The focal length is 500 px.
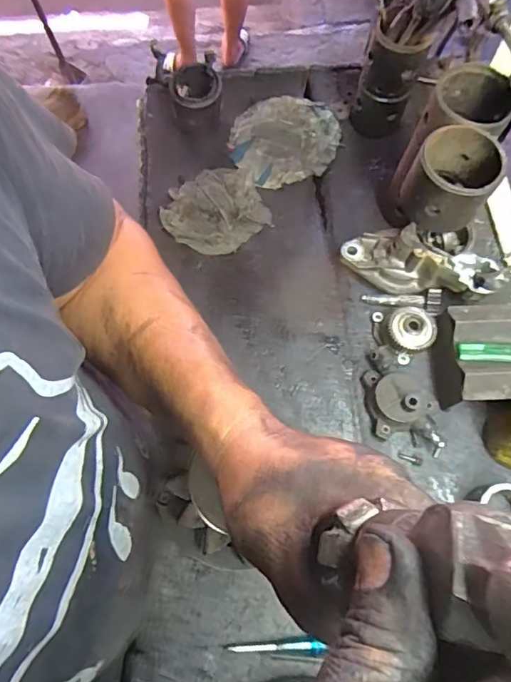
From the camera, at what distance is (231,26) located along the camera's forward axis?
2.190 m

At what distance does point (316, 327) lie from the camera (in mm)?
718

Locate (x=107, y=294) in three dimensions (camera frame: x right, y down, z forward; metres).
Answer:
(-0.111, -0.035, 0.373)

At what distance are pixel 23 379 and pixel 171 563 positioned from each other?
1.436 feet

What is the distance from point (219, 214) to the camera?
766 millimetres

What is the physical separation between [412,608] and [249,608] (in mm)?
520

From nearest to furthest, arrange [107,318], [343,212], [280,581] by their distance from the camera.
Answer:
[280,581]
[107,318]
[343,212]

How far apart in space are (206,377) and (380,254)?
1.482 feet

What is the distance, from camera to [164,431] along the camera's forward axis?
1.367ft

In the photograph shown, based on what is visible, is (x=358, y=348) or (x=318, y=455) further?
(x=358, y=348)

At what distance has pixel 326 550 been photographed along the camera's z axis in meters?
0.210

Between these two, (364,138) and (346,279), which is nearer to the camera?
(346,279)

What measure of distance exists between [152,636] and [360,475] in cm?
46.9

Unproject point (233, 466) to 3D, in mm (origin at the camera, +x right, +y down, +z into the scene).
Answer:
(-12, 69, 279)

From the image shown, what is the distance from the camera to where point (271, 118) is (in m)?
0.829

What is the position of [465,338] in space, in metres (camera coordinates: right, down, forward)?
(0.258, -0.004, 0.625)

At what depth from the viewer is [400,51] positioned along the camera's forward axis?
2.208 feet

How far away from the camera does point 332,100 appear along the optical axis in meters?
0.830

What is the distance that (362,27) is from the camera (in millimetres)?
2339

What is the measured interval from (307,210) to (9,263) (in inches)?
24.10

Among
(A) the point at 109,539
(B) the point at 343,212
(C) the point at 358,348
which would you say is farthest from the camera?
(B) the point at 343,212

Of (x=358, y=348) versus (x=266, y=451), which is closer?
(x=266, y=451)

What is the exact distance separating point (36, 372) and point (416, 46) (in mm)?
661
